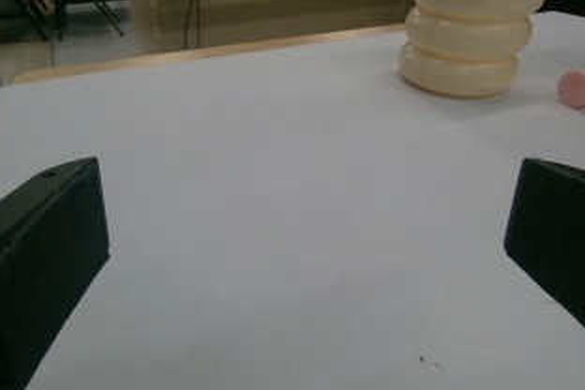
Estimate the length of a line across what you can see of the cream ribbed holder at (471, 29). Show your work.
True span ~ 9.9 cm
Edge pixels: (408, 18), (530, 38)
Span in the image = sqrt((530 - 408)**2 + (38 - 18)**2) = 124 px
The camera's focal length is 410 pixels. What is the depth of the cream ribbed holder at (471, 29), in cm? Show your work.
Depth = focal length * true span / span in the image = 410 * 9.9 / 124 = 32.7 cm
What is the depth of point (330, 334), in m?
0.159
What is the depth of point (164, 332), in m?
0.158
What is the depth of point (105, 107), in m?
0.335
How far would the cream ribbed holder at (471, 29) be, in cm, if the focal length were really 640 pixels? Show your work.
Depth = focal length * true span / span in the image = 640 * 9.9 / 124 = 51.1 cm
